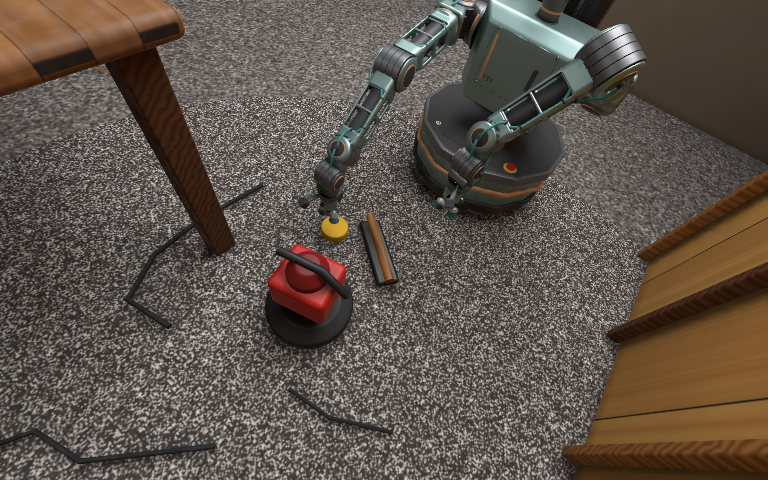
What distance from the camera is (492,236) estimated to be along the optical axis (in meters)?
1.308

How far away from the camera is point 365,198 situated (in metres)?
1.310

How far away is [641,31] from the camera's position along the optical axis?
1895 millimetres

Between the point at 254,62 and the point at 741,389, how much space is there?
6.752 feet

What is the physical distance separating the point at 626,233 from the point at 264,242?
1478 mm

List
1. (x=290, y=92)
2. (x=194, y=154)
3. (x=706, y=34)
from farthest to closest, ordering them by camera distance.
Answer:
(x=706, y=34) → (x=290, y=92) → (x=194, y=154)

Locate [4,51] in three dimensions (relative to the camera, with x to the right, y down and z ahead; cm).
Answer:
(-47.5, -23.6, 41.8)

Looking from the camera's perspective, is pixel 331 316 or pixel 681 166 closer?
pixel 331 316

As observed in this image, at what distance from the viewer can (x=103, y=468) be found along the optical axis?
764 millimetres

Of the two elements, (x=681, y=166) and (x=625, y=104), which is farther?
(x=625, y=104)

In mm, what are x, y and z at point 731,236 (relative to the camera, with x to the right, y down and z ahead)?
(1048, -11, 1007)

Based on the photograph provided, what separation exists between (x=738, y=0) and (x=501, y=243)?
5.732 feet

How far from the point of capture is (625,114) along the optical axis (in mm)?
1957

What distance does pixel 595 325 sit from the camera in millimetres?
1167

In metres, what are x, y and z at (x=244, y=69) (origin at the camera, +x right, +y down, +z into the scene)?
(-0.679, -0.829, 1.624)

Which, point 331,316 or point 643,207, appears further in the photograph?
point 643,207

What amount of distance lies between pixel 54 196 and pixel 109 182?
156mm

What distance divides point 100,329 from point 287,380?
53.1cm

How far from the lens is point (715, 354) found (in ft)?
2.519

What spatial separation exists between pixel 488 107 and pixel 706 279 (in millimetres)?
824

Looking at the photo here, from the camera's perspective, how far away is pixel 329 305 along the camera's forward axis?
854mm

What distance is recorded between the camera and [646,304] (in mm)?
1163

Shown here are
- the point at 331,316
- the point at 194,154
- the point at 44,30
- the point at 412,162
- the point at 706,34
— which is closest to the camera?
the point at 44,30
